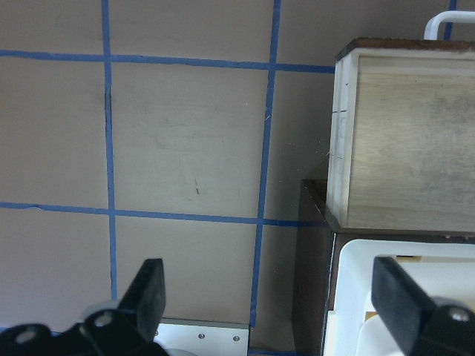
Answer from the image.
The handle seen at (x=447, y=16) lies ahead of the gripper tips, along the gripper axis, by 9 inches.
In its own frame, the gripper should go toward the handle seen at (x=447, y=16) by 7 inches to the right and 6 inches up.
